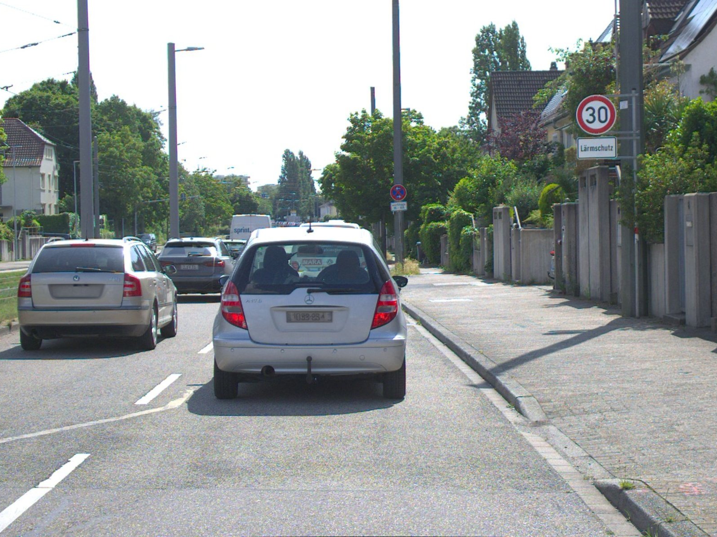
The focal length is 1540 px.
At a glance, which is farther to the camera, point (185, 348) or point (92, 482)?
point (185, 348)

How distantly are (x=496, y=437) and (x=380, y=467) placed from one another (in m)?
1.79

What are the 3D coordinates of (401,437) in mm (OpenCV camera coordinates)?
(324, 1260, 11502)

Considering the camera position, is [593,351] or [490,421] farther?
[593,351]

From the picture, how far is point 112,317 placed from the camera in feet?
61.7

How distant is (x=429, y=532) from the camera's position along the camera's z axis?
787 cm

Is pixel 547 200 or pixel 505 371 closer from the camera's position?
pixel 505 371

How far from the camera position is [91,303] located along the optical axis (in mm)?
18800

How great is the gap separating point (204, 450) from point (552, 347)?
335 inches

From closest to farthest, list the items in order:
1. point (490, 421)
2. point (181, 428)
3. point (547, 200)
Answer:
point (181, 428) → point (490, 421) → point (547, 200)

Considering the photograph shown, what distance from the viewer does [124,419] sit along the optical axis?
12.4 metres

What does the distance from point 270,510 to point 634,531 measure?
6.49ft

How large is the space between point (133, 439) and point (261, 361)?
6.46 ft

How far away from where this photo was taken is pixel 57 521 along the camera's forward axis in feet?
26.4

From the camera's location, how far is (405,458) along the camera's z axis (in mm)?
10507

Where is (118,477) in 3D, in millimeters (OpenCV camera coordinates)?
(-1494, 1291, 9550)

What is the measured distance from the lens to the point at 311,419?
1262 centimetres

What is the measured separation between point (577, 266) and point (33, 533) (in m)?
25.9

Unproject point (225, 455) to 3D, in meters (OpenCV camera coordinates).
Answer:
(-0.92, 1.28, 10.57)

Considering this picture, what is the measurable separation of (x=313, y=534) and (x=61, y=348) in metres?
12.8

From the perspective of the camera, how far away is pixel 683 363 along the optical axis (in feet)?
52.1

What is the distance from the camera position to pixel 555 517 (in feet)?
27.3

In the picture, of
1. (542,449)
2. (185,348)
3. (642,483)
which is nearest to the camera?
(642,483)
